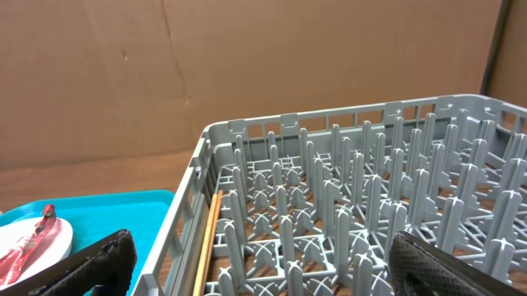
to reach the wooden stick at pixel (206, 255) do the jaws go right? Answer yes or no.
No.
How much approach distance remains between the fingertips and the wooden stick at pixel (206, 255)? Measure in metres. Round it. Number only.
0.15
